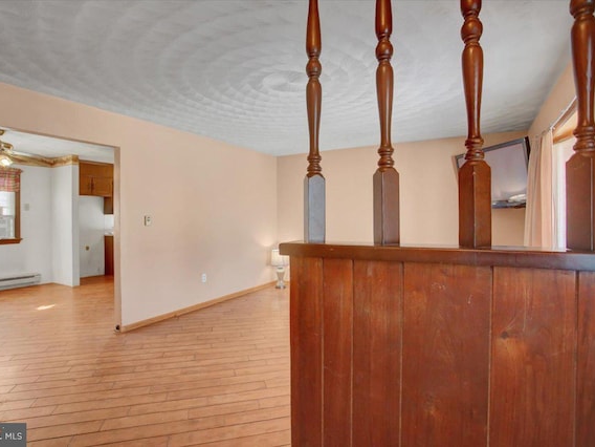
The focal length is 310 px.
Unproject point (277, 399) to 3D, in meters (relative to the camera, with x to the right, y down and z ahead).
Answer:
(-0.15, 1.25, 2.21)

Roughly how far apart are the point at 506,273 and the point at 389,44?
0.64 m

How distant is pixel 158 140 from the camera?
377 centimetres

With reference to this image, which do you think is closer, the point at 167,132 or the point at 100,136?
the point at 100,136

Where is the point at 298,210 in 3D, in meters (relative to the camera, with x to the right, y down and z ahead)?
(0.00, -0.24, 5.71)

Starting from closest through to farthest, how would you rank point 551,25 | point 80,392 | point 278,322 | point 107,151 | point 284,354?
point 551,25, point 80,392, point 284,354, point 278,322, point 107,151

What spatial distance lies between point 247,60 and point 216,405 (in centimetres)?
241

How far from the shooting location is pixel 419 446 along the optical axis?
30.6 inches

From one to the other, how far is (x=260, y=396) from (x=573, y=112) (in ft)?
10.0

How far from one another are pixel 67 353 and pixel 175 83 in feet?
8.85

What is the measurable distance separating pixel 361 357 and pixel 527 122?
4193mm

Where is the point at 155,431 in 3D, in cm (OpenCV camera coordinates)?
(-85, 124, 184)

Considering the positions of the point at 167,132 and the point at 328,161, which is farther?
the point at 328,161

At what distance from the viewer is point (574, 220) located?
682 millimetres

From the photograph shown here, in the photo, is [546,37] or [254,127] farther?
[254,127]

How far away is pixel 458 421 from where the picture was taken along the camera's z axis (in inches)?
29.1

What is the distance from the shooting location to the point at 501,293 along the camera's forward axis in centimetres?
69

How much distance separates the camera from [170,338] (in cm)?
328

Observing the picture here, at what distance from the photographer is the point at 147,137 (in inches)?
143

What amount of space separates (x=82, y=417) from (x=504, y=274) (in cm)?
250

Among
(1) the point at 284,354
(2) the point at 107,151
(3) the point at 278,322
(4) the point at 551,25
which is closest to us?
(4) the point at 551,25

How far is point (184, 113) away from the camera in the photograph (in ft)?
11.0

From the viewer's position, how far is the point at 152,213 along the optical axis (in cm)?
370
